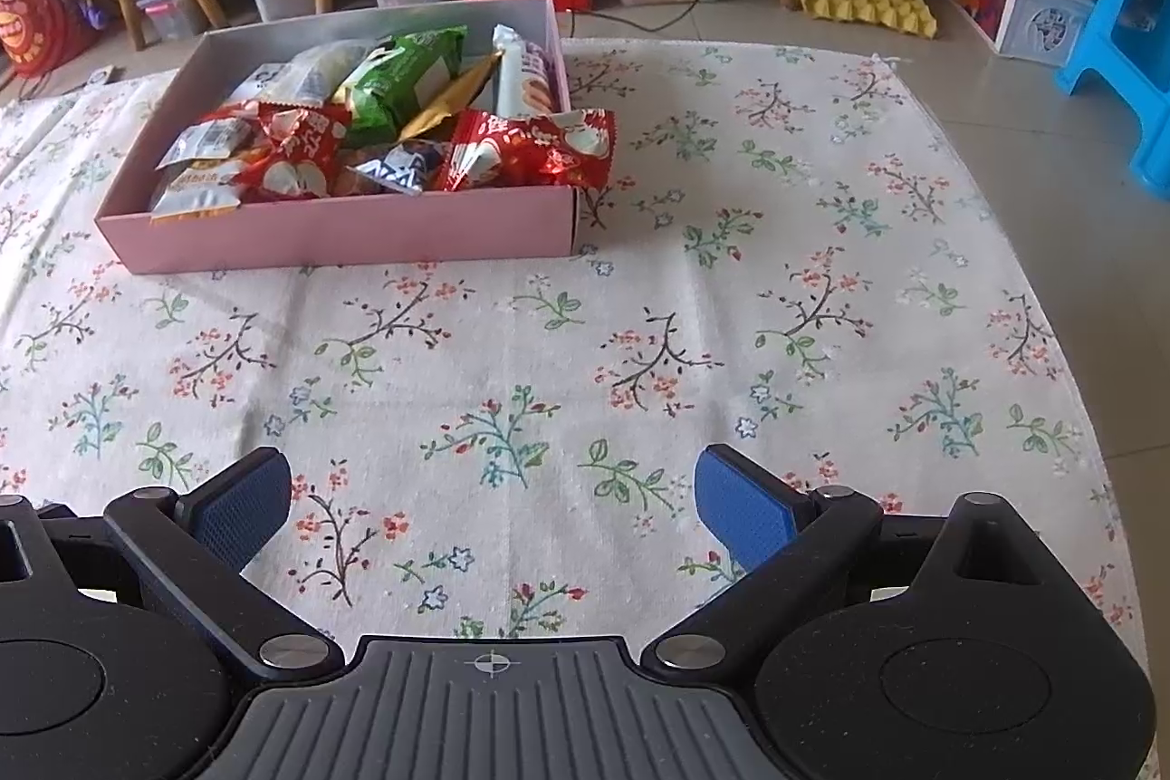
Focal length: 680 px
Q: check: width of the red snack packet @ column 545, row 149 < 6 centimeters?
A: yes
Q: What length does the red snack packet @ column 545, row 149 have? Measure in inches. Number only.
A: 2.9
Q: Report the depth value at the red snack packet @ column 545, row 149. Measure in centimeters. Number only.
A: 29.2
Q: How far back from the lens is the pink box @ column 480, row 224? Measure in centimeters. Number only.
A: 31.4
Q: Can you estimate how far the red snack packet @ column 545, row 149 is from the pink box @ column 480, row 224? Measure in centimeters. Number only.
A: 4.8
